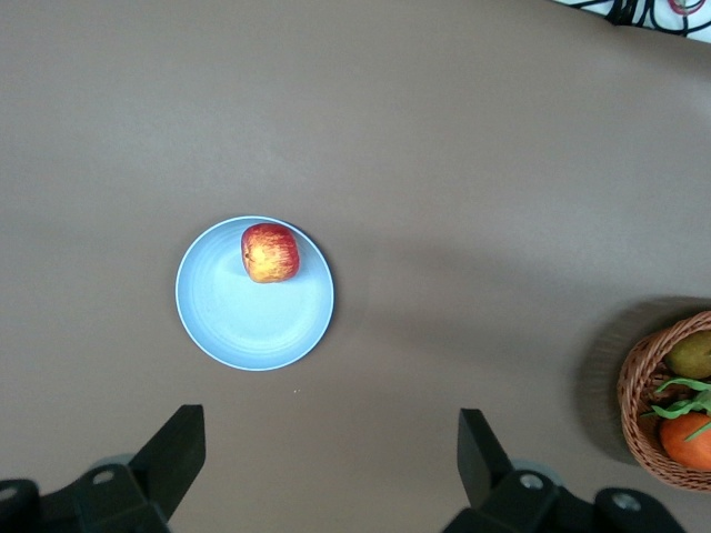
Aiming the tool tip at the apple without moving forward requires ninety-one millimetres to the left and fifty-seven millimetres up.
The separation between the fingertips and the blue plate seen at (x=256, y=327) measures four hundred twenty-four millimetres.
